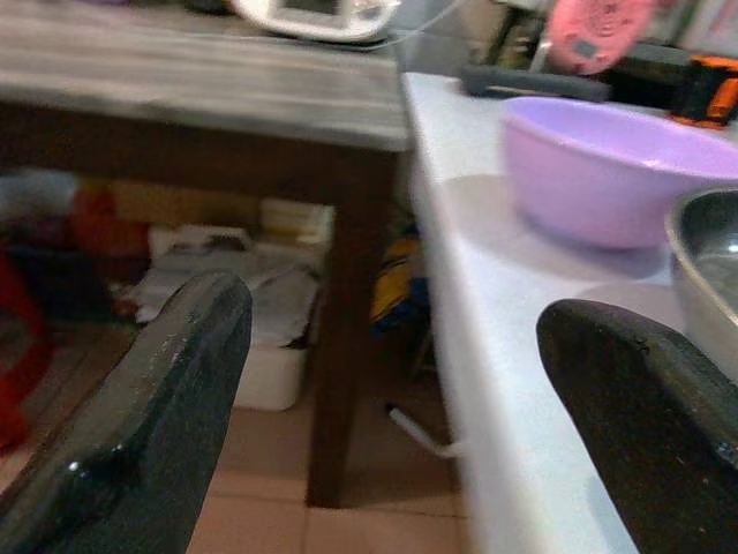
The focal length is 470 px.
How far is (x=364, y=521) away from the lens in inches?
32.83

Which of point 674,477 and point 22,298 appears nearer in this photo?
point 674,477

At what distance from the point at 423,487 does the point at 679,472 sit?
91.5cm

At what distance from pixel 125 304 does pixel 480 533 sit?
1142 millimetres

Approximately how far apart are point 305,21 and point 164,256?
0.525 meters

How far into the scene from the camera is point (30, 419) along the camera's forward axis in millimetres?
898

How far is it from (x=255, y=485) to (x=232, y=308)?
881mm

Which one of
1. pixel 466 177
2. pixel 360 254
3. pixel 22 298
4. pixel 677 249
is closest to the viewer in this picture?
pixel 677 249

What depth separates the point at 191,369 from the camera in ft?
0.223

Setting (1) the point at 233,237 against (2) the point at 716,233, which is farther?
(1) the point at 233,237

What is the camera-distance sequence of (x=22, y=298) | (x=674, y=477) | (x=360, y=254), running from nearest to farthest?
(x=674, y=477) < (x=360, y=254) < (x=22, y=298)

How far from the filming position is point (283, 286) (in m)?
0.921

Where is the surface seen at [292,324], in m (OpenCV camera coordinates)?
(-0.148, 0.090, 0.856)

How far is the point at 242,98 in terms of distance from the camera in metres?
0.438

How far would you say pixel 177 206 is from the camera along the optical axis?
964mm

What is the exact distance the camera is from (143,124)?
1.338 ft

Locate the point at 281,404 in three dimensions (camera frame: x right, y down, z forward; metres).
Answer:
(-0.191, 0.270, 0.980)

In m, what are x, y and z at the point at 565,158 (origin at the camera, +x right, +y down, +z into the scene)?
(0.093, -0.056, 0.226)

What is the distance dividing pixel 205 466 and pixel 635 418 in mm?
69

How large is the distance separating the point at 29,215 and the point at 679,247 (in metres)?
1.221

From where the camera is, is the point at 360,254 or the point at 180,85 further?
the point at 360,254

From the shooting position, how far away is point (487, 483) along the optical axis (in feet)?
0.517

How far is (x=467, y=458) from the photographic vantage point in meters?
0.179
